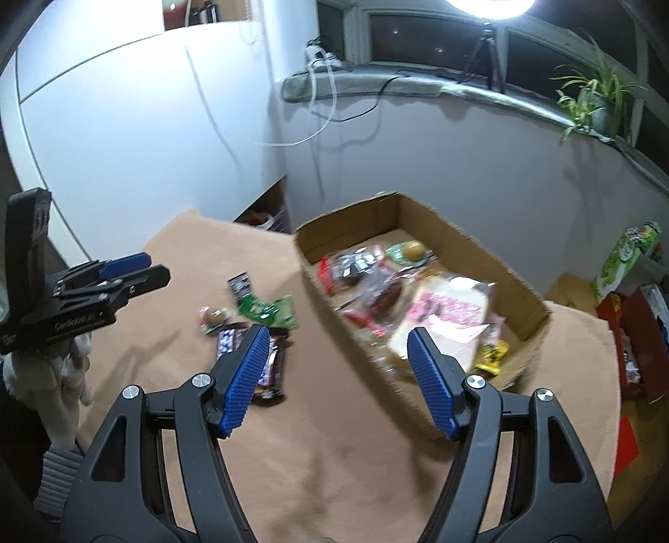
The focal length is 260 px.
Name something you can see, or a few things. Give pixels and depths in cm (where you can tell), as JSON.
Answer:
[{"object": "bread pack", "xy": [443, 317], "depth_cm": 22.3}, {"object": "red box", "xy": [635, 334]}, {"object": "green packet", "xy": [267, 311], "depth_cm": 28.4}, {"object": "round brown sweet", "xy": [215, 315], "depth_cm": 27.3}, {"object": "cardboard box", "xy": [519, 287], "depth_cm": 21.9}, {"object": "green carton", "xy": [623, 255]}]

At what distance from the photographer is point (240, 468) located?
167 millimetres

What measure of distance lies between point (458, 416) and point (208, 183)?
0.625m

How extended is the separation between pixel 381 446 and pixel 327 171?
715 mm

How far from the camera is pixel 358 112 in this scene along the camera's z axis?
1.891 ft

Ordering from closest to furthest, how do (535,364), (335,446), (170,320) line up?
1. (335,446)
2. (535,364)
3. (170,320)

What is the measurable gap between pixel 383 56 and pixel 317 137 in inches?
33.01

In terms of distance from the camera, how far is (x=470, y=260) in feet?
0.897

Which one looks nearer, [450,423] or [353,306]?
[450,423]

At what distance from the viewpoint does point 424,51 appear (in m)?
0.896

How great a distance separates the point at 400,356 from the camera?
208 millimetres

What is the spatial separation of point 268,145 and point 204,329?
59.5 centimetres

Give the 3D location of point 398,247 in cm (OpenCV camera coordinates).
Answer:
(8.1, -2.2, 33.2)

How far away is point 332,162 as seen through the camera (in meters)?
0.714

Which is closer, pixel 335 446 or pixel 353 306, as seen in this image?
pixel 335 446

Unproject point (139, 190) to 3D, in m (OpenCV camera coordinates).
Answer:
(-0.370, -0.138, 0.365)

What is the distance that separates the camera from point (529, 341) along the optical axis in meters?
0.200

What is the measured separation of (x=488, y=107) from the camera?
0.425 metres
